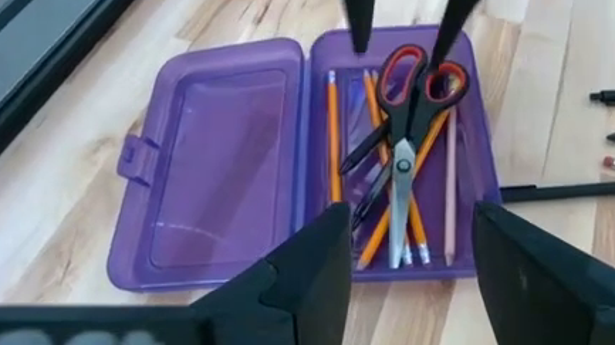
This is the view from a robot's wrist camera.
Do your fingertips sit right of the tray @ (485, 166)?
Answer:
Nope.
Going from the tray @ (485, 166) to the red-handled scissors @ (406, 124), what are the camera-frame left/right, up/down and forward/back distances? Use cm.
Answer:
Left by 5.9 cm, up by 3.3 cm, forward by 1.5 cm.
